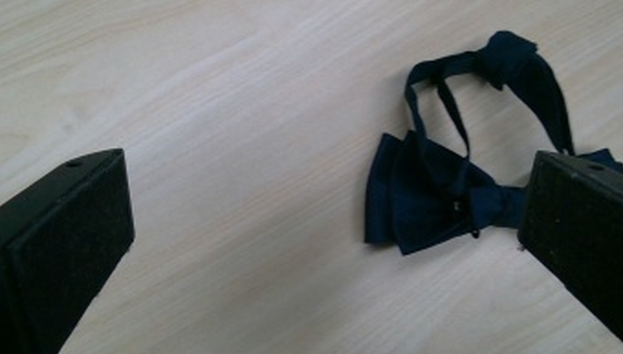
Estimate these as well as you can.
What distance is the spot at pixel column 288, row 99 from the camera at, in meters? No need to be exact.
0.18 m, roughly.
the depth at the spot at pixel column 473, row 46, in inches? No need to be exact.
Looks like 8 in.
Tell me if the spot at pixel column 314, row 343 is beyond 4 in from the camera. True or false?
true
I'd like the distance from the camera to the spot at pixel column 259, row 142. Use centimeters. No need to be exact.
The camera is 17 cm from the spot at pixel column 259, row 142.
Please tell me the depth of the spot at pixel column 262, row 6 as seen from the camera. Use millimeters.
That's 188 mm.
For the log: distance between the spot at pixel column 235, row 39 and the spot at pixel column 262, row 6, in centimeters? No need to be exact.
It comes to 2 cm.
